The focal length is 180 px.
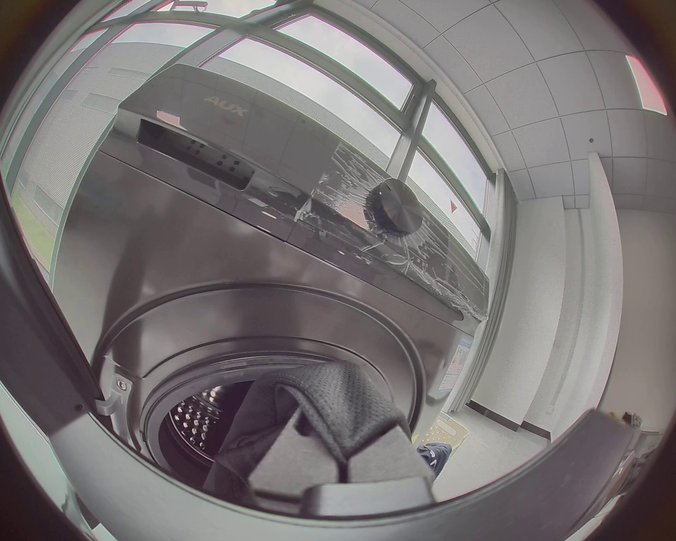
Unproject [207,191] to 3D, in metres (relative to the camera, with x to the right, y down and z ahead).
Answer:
(-0.098, -0.060, 0.112)

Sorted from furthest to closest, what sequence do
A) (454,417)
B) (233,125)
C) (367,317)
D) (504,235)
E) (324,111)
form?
1. (504,235)
2. (454,417)
3. (324,111)
4. (367,317)
5. (233,125)

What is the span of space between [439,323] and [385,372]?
10.0 cm

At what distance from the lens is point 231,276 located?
0.127 metres

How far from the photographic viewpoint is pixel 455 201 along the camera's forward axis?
1.520 meters

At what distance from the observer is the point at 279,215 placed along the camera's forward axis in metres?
0.135

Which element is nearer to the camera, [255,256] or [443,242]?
[255,256]

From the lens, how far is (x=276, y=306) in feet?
0.491

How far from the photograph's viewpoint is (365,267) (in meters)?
0.170

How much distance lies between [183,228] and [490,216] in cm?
260.2

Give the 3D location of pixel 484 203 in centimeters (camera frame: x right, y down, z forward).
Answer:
(182.7, -83.1, 180.9)

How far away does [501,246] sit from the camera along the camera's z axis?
1.536m

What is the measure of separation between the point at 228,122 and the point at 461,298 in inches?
13.18

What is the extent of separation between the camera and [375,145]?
3.666ft

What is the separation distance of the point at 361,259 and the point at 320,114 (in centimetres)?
124.2

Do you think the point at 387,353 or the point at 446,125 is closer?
the point at 387,353

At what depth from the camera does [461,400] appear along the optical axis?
140.8cm

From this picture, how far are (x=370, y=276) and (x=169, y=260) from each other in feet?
0.558

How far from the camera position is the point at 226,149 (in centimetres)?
10.7

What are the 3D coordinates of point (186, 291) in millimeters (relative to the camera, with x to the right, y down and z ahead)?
(-116, 16, 115)

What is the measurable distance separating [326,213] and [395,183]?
0.082 m

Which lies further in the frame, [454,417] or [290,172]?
[454,417]

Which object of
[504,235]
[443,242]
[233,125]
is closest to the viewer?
[233,125]
